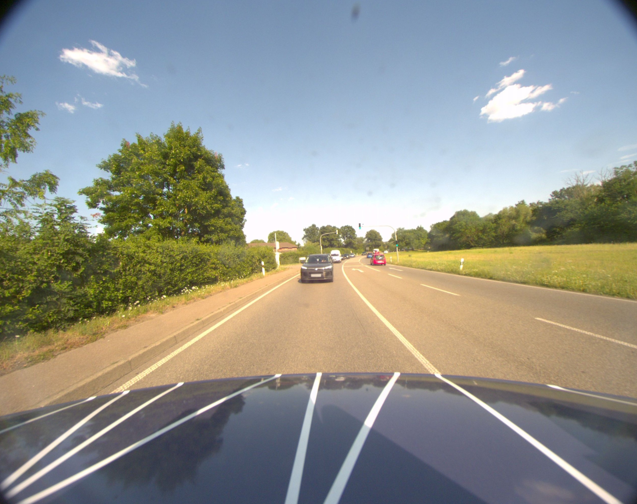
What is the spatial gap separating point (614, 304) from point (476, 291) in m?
3.39

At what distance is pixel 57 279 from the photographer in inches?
195

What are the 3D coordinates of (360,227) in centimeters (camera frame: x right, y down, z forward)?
(612, -353, 3325)

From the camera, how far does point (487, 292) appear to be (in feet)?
29.3

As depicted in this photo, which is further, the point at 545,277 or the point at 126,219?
the point at 126,219

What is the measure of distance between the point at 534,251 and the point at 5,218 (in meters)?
34.5

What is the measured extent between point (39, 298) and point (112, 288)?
1.59m

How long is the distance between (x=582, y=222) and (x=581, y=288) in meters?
53.1

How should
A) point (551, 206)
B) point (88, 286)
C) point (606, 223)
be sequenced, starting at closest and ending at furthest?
point (88, 286)
point (606, 223)
point (551, 206)

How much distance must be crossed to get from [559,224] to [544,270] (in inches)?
2626

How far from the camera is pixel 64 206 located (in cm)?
531

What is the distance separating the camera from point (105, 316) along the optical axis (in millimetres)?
5825

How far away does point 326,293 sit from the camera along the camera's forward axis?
33.0 ft

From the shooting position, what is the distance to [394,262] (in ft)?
106

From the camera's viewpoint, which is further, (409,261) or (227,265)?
(409,261)

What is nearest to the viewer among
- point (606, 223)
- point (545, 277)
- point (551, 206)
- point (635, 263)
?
point (545, 277)

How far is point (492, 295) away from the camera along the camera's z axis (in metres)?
8.38

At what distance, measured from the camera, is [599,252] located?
17.7 metres

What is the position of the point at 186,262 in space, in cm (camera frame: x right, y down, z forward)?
(-555, 42, 971)

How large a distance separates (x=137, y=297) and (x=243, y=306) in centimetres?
305

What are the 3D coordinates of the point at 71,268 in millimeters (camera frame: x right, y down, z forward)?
(-5517, 378, 5163)

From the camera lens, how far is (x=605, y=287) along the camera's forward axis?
7.29 meters

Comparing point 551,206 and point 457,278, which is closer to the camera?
point 457,278
